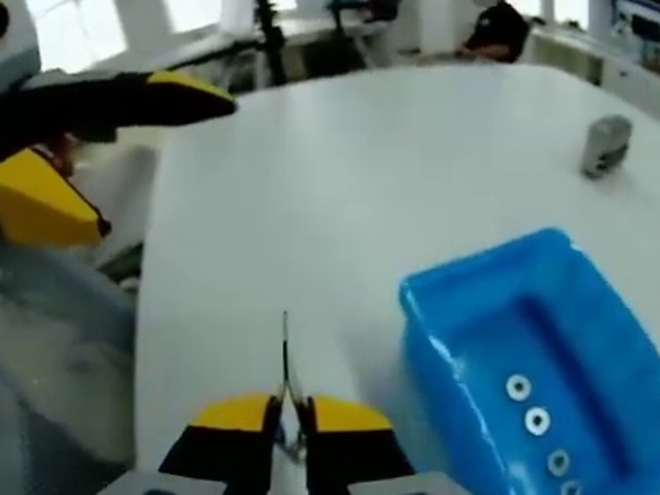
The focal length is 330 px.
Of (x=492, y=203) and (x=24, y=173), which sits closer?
(x=24, y=173)

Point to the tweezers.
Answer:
[289,379]

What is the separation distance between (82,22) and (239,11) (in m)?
3.76

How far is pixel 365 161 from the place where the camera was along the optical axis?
36.4cm

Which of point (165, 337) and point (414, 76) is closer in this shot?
point (165, 337)

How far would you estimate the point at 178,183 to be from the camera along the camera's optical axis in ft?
1.20

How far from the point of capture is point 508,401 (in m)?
0.15

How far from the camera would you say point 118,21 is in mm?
2593

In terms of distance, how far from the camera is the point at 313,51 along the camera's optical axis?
7.324 feet

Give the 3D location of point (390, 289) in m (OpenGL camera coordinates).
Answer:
(0.042, -0.029, -0.226)

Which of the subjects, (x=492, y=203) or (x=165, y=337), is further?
(x=492, y=203)

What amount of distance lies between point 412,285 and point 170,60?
772mm

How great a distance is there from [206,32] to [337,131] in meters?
3.79

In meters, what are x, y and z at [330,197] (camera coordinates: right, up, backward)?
(0.001, 0.047, -0.314)

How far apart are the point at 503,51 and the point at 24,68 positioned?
209.4 cm

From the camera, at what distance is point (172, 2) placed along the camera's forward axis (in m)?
2.71

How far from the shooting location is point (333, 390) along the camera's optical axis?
174 mm

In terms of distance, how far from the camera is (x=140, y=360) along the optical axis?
0.19m
